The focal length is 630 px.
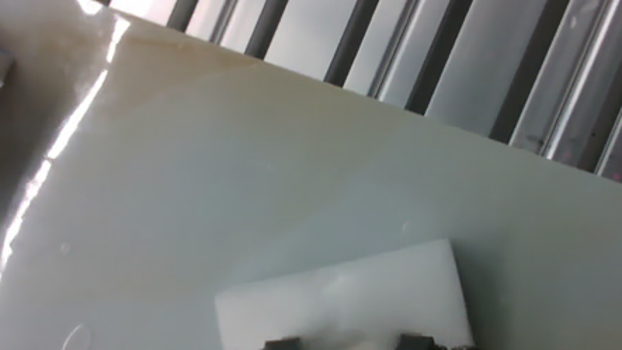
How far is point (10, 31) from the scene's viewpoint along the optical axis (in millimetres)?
318

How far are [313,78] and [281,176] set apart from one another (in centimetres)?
4.8

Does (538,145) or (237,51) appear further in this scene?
(237,51)

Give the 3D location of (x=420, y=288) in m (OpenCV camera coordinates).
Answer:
(0.045, 0.047, 0.257)

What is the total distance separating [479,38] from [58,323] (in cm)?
23.6

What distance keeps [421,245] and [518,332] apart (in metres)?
0.059

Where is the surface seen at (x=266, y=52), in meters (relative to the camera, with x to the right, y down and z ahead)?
(-0.021, -0.057, 0.299)

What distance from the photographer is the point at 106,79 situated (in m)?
0.309

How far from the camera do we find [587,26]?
27.6 centimetres

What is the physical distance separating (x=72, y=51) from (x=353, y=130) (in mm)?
140

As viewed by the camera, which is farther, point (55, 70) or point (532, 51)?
point (55, 70)

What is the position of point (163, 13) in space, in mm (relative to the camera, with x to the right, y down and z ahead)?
(-70, -77, 308)

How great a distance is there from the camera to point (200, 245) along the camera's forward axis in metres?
0.298

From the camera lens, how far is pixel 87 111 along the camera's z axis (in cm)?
31.0

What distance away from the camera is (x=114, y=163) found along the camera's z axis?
30.7 centimetres

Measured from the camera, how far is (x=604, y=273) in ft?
0.879

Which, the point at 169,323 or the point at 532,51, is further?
the point at 169,323

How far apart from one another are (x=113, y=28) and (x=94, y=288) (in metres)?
0.122

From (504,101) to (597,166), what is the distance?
49 mm

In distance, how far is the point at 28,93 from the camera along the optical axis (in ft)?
1.033

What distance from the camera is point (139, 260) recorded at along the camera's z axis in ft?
0.993
